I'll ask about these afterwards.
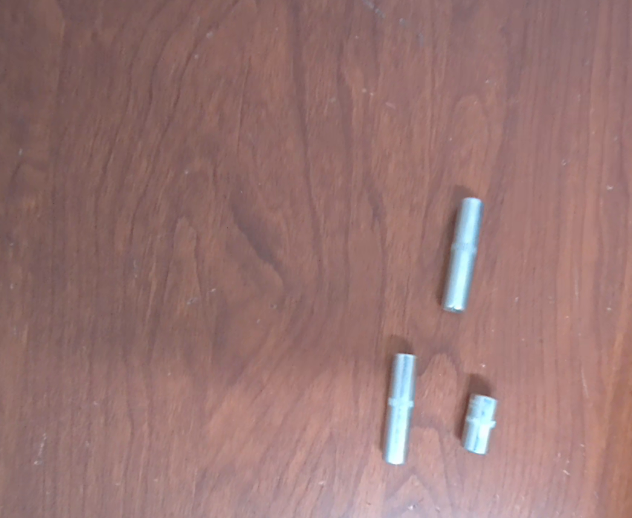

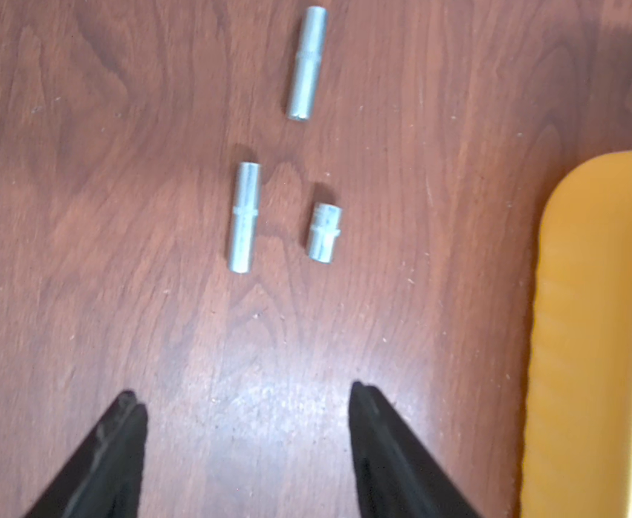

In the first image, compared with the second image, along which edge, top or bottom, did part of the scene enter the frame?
Top.

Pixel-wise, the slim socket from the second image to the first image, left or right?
Right.

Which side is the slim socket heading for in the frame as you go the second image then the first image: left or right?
Right.

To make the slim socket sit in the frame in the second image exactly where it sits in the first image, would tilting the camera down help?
No.

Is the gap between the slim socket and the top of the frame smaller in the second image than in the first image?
Yes.

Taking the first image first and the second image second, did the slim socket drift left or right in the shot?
Left.

